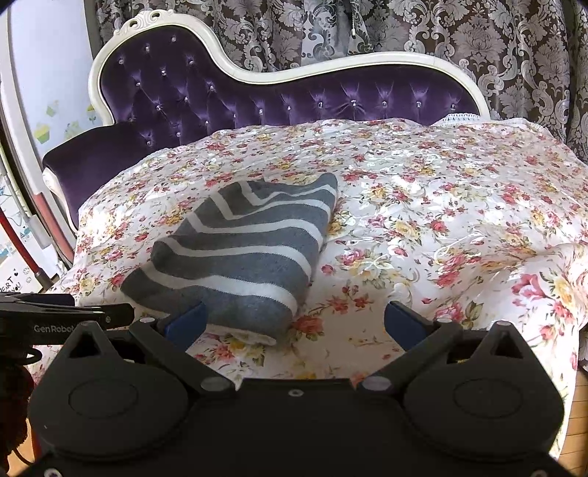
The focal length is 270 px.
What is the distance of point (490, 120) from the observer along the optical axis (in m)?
0.537

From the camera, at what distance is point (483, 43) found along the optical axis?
0.436 meters

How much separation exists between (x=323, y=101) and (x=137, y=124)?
1.924 ft

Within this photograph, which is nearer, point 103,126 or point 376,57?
point 376,57

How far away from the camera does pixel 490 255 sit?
0.210 m

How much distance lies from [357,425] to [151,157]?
2.667 feet

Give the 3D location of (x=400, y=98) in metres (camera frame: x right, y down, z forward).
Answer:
(0.265, -0.368, 0.599)

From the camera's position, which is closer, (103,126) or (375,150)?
(375,150)

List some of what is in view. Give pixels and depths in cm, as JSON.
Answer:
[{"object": "headboard", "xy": [257, 103], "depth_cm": 73.0}]

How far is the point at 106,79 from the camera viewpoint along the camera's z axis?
605mm

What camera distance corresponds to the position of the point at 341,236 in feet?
0.883

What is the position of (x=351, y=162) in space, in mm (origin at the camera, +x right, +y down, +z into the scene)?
(87, -126, 421)

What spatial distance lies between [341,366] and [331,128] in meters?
0.560

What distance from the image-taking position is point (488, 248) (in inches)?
8.82

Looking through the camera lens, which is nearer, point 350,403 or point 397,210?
point 350,403

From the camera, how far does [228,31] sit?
63.4 cm

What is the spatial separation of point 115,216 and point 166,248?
36.0cm

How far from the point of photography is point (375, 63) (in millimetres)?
591
